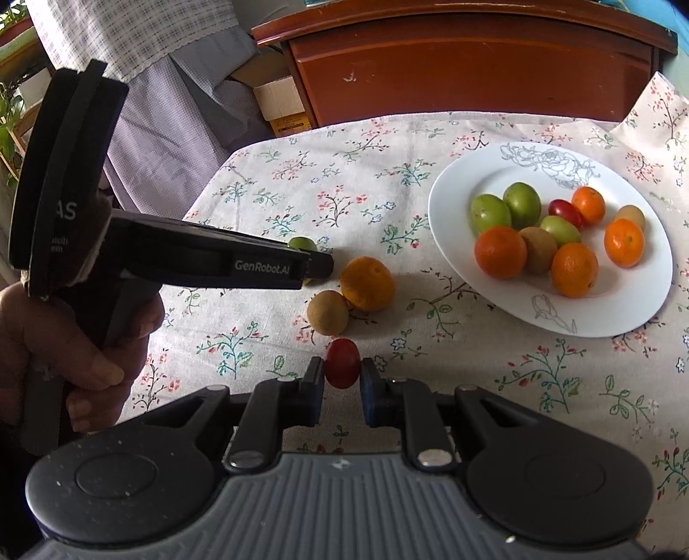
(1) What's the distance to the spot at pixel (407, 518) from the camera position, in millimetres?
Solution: 41mm.
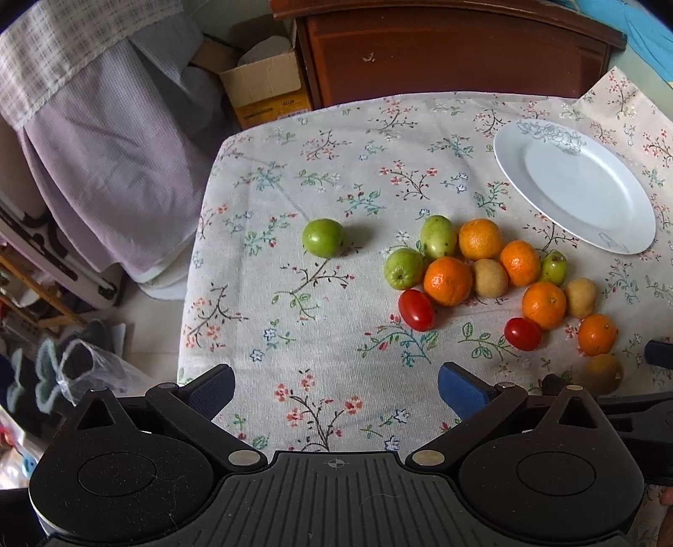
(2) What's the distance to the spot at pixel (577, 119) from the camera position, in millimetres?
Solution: 292mm.
